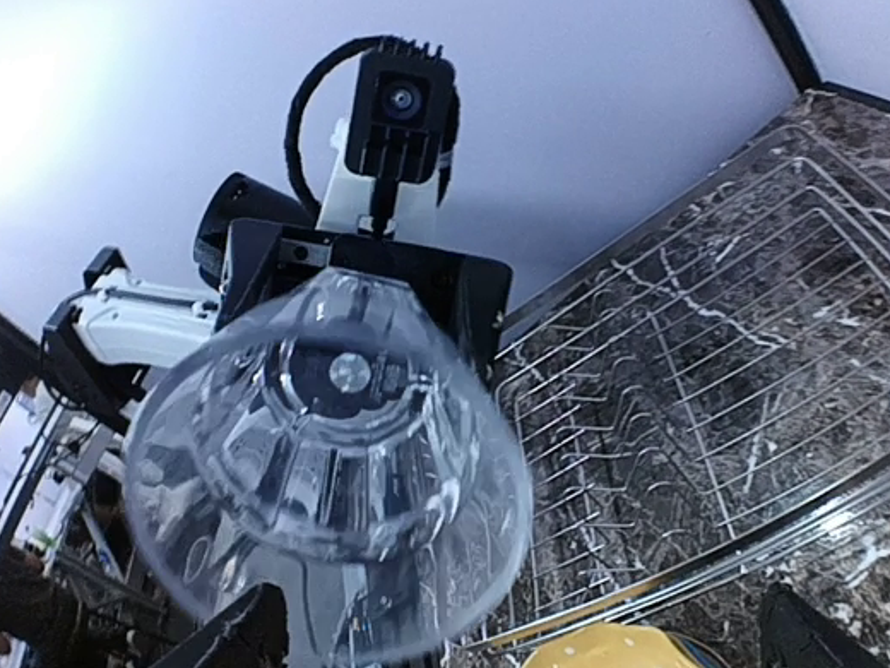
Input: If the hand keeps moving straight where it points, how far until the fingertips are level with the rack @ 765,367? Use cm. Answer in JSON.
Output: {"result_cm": 34.5}
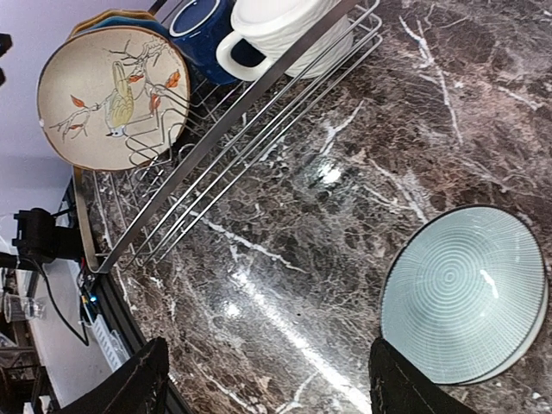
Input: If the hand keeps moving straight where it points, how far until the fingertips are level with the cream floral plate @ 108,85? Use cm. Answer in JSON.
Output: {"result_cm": 27.3}
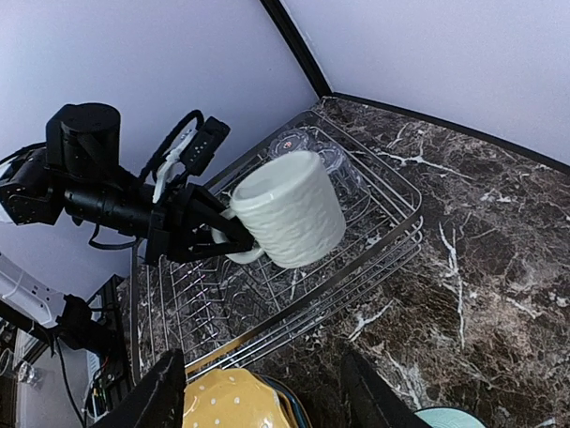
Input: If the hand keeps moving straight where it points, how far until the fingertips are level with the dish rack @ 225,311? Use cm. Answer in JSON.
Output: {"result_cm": 30.7}
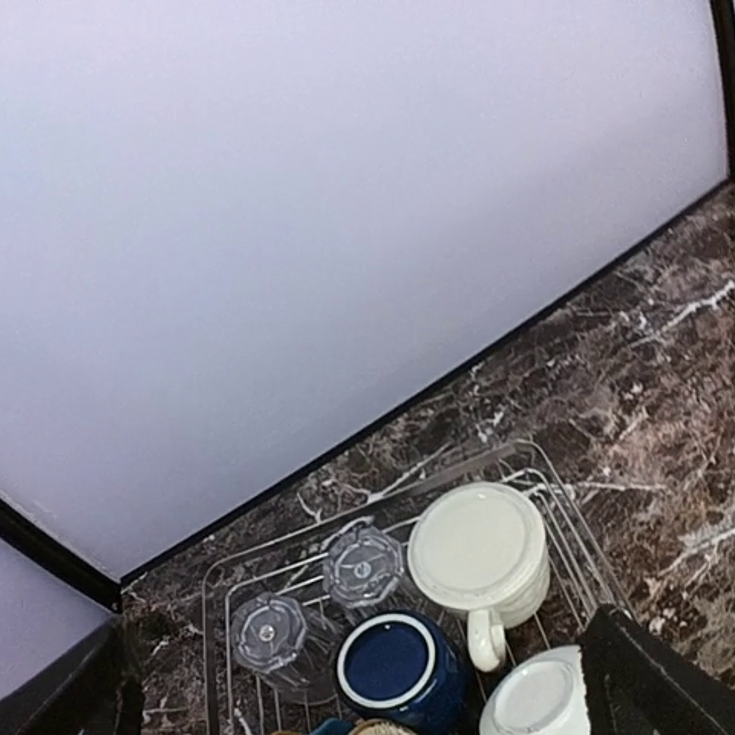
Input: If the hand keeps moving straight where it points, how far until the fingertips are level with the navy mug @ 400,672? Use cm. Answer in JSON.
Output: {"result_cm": 13.3}
